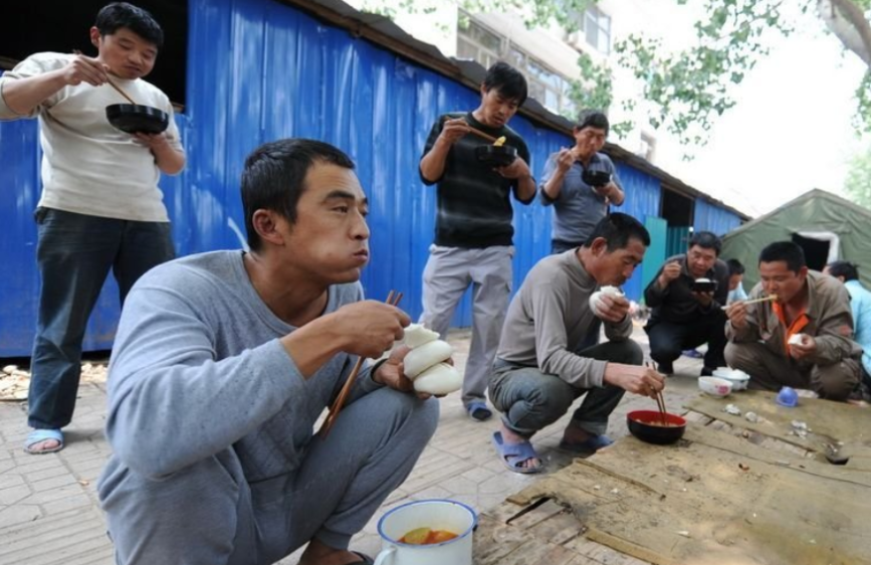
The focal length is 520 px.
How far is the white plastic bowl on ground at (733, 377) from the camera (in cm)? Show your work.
Endpoints: (716, 369), (747, 388)
True size ≈ 24.1 cm
Apparent size = sqrt((747 - 716)^2 + (388 - 369)^2) = 36 px
Distance = focal length * true size / apparent size = 520 * 24.1 / 36 = 348.1 cm
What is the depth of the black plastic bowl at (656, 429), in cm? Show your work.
Endpoints: (626, 423), (684, 431)
True size ≈ 26.5 cm
Apparent size = sqrt((684 - 626)^2 + (431 - 423)^2) = 59 px
Distance = focal length * true size / apparent size = 520 * 26.5 / 59 = 233.6 cm
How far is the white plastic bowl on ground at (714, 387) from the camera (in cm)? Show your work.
Endpoints: (698, 382), (731, 390)
True size ≈ 21.5 cm
Apparent size = sqrt((731 - 698)^2 + (390 - 382)^2) = 34 px
Distance = focal length * true size / apparent size = 520 * 21.5 / 34 = 328.8 cm
